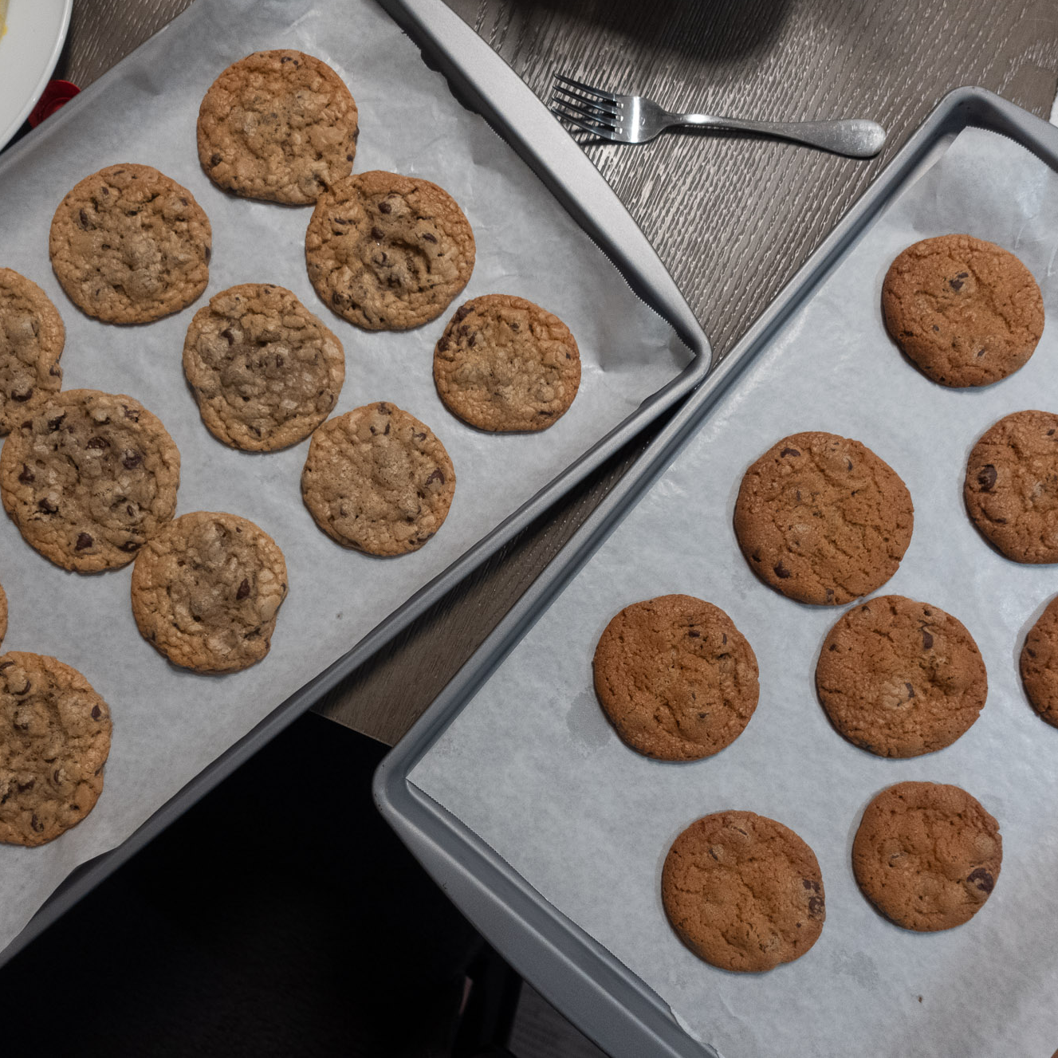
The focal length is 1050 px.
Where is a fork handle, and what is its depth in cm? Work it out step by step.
Pixel: (800, 131)
Edge pixels: (667, 117), (886, 141)
Apparent size = sqrt((886 - 667)^2 + (141 - 117)^2) = 220 px
Physical size: about 11.9 cm
Distance = focal length * physical size / apparent size = 1050 * 11.9 / 220 = 56.8 cm
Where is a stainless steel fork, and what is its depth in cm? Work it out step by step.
Pixel: (656, 122)
Edge pixels: (555, 105), (884, 141)
Apparent size = sqrt((884 - 555)^2 + (141 - 105)^2) = 331 px
Physical size: about 17.9 cm
Distance = focal length * physical size / apparent size = 1050 * 17.9 / 331 = 56.8 cm
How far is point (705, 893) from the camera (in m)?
0.54
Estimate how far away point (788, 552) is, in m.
0.55
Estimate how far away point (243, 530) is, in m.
0.55
